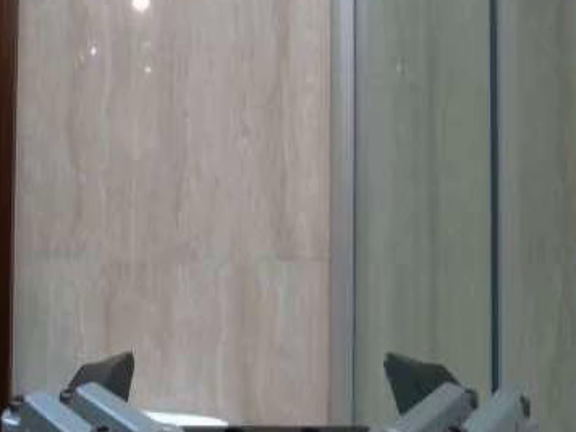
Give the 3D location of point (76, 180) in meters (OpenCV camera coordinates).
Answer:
(-0.326, -0.041, 0.782)

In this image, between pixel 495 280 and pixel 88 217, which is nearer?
pixel 495 280

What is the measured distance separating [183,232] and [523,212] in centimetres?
49.9

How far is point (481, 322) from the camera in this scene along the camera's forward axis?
1.702 feet

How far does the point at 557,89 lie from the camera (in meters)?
0.468

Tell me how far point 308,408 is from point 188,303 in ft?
0.758

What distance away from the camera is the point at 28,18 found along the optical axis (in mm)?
767

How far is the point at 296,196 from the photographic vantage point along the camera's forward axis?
0.861 metres

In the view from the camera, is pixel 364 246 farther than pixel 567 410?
Yes

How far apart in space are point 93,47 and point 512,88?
0.595 m

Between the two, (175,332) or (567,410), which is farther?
(175,332)

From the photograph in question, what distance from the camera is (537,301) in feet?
1.556

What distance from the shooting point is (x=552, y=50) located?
473mm

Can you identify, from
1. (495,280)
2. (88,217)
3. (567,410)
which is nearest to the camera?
(567,410)

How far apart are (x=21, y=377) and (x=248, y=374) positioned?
348mm

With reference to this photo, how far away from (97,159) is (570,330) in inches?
25.07

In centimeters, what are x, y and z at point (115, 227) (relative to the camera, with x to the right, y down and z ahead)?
(-26.7, 1.3, 79.4)

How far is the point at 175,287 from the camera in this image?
0.814 meters

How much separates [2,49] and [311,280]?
549 millimetres

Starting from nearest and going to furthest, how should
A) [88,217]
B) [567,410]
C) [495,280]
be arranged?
[567,410]
[495,280]
[88,217]

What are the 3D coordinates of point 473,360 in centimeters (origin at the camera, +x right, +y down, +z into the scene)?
(17.7, 10.4, 53.0)

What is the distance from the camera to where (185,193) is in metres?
0.820

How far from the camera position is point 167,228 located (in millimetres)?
812
